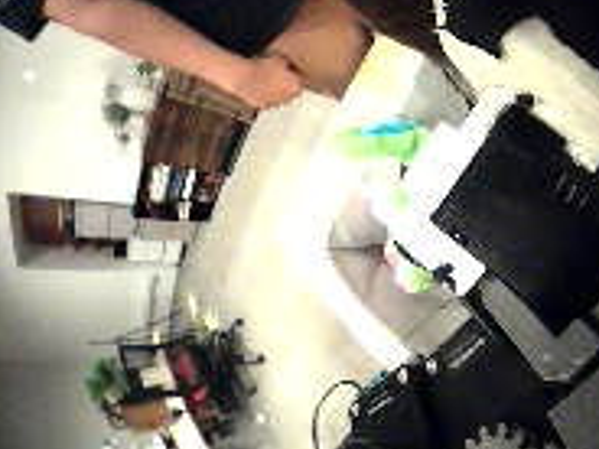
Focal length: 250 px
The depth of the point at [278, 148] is 1.84 meters.
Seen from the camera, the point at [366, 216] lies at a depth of 0.25 meters.
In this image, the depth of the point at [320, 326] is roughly 1.44 meters.
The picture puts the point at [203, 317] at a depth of 2.73 meters.
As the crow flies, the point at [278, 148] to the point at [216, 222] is 1.16 meters.
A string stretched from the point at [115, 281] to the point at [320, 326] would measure 2.90 meters.
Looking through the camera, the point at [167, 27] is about 0.25 meters away.
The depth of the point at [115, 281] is 2.81 meters.
